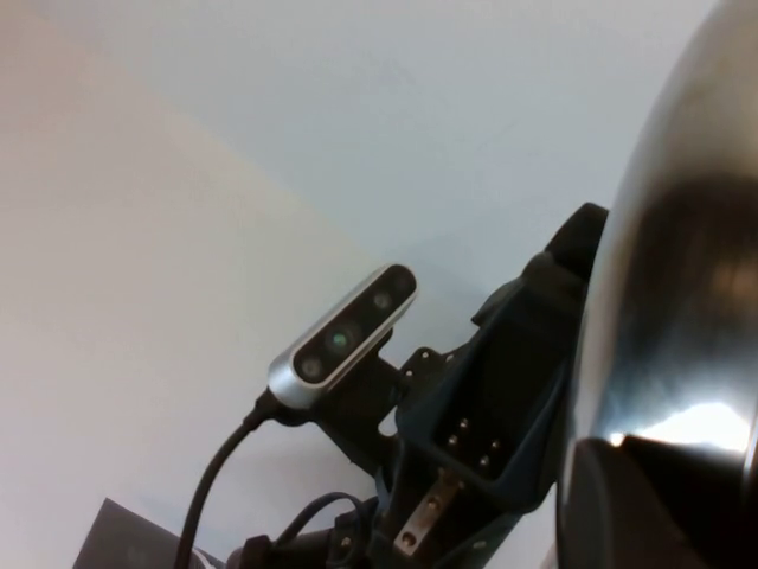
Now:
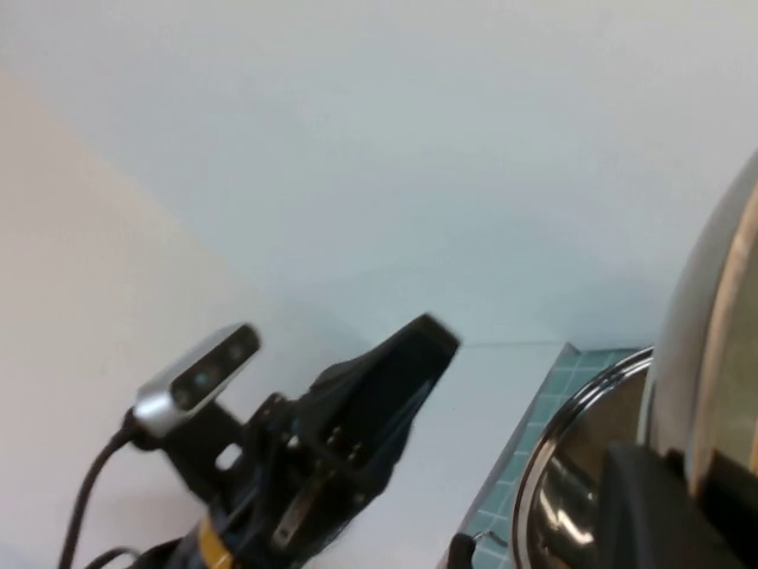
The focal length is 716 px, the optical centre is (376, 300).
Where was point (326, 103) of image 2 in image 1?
[430, 30]
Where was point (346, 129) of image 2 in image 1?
[452, 55]
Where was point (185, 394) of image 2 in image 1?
moved
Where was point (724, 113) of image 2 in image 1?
out of view
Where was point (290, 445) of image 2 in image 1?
moved
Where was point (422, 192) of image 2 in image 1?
[534, 111]
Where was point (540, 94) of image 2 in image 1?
out of view
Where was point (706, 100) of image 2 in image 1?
out of view
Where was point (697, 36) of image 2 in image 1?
out of view
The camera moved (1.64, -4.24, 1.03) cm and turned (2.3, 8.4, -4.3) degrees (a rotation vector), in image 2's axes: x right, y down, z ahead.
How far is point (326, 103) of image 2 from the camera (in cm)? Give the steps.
Match in image 1: (430, 30)
Lens distortion: small
With the camera's turn undone = (430, 30) rotated by (-2.3, -8.4, 4.3) degrees = (344, 64)
Parallax in y = 64 − 103 = -39 px
Pixels from centre = 64 − 300 = -236 px
Depth = (focal length × move down − pixels from centre × move ahead) / parallax = (716 × (-4.24) − (-236) × 1.03) / (-39) = (-3035.84 − (-243.08)) / (-39) = -2792.76 / (-39) = 71.6 cm
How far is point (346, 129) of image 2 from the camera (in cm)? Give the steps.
Match in image 1: (452, 55)
Lens distortion: small
With the camera's turn undone = (452, 55) rotated by (-2.3, -8.4, 4.3) degrees = (363, 91)
Parallax in y = 91 − 129 = -38 px
Pixels from centre = 91 − 300 = -209 px
Depth = (focal length × move down − pixels from centre × move ahead) / parallax = (716 × (-4.24) − (-209) × 1.03) / (-38) = (-3035.84 − (-215.27)) / (-38) = -2820.57 / (-38) = 74.2 cm
